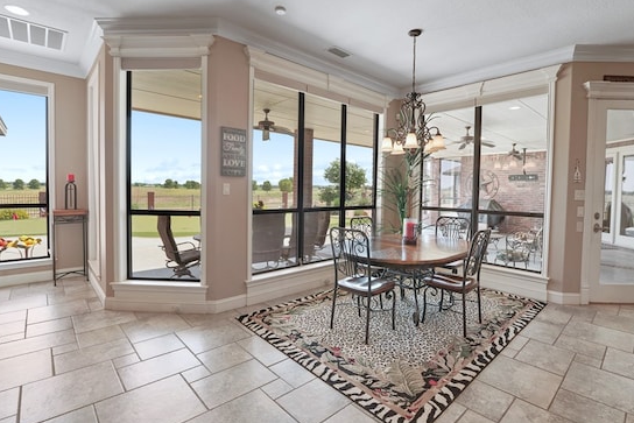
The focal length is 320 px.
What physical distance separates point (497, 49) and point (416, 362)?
11.1 ft

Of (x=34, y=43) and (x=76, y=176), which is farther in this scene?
(x=76, y=176)

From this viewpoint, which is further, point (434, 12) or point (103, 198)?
point (103, 198)

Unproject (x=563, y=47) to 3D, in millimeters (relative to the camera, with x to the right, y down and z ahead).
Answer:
(2697, -1800, 3406)

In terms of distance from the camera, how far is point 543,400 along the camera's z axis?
200 centimetres

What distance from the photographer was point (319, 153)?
4.37 meters

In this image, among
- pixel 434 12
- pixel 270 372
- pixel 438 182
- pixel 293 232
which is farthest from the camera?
pixel 438 182

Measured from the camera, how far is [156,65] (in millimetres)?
3218

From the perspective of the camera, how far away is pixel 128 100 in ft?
10.9

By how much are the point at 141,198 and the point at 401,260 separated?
2.71 metres

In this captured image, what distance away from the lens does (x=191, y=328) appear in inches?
118

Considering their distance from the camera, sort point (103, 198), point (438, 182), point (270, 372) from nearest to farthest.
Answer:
1. point (270, 372)
2. point (103, 198)
3. point (438, 182)

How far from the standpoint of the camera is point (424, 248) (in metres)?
3.10

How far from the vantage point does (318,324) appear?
10.0 ft

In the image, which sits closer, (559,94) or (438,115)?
(559,94)

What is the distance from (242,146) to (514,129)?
3539 mm

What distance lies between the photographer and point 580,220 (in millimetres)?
3613

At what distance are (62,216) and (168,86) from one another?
2282mm

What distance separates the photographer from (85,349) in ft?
8.56

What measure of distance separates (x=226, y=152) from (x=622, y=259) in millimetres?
4582

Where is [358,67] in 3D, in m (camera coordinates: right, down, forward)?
(0.55, -1.91, 4.19)

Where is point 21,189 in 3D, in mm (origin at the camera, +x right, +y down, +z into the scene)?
(-3774, -292, 4230)

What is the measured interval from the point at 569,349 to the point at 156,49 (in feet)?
15.0
